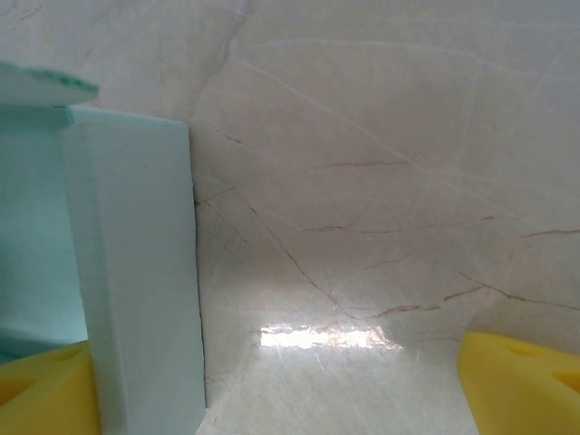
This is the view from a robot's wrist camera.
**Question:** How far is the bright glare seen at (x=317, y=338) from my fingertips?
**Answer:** 1.6 cm.

